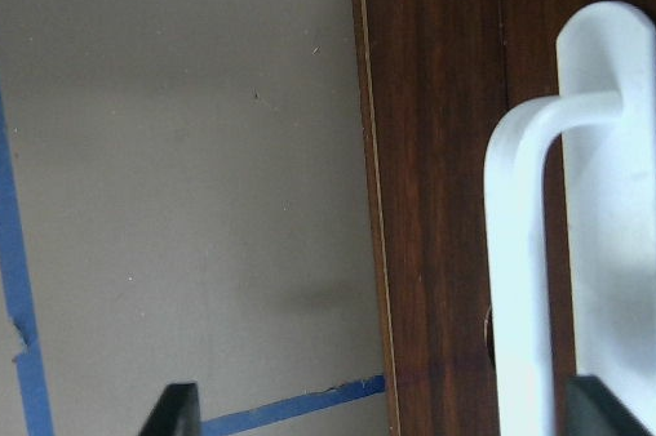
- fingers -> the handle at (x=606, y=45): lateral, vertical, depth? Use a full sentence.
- To bring the fingertips to the handle at (x=606, y=45), the gripper must move 2.0 inches right, 3.5 inches up and 0.5 inches back.
